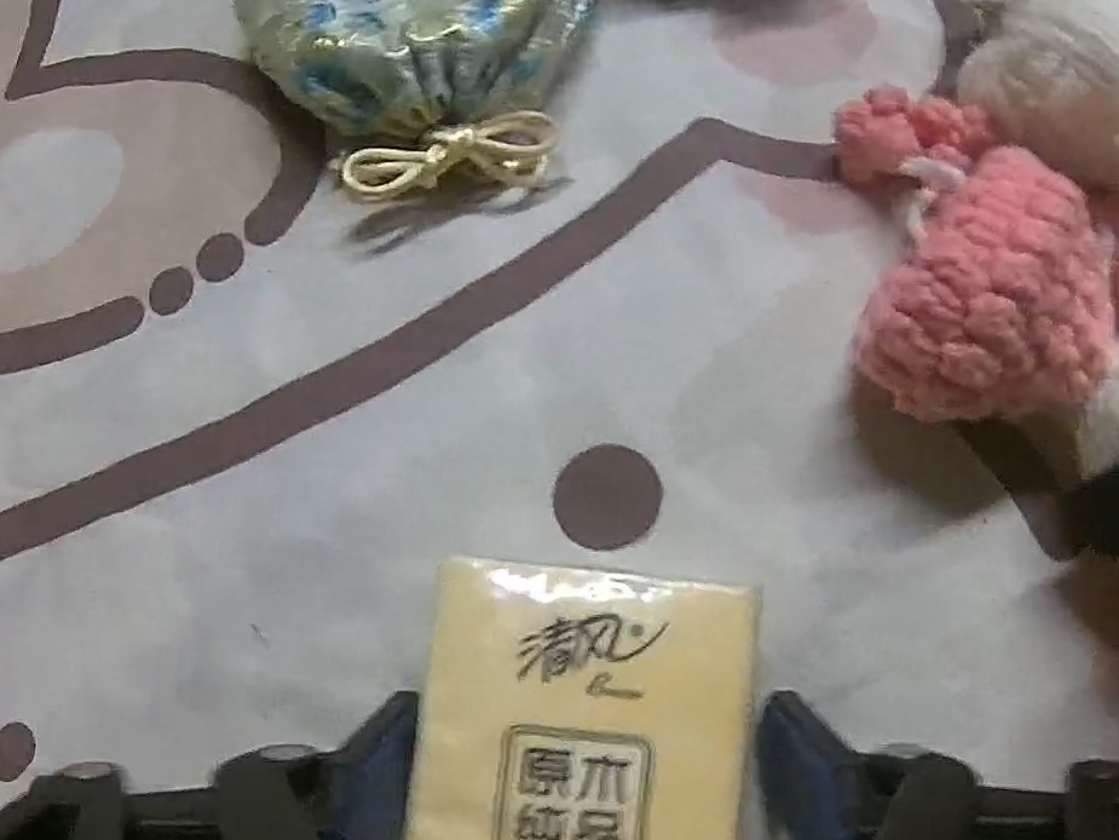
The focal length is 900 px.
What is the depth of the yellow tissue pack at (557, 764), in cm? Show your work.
True span ≈ 5.0 cm
Edges: (415, 747), (742, 787)
Span in the image = √((742 - 415)² + (787 - 747)²) = 329 px
Depth = focal length × true span / span in the image = 900 × 5.0 / 329 = 13.7 cm
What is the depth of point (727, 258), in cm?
18.8
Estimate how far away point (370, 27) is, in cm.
16.9
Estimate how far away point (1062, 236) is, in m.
0.15
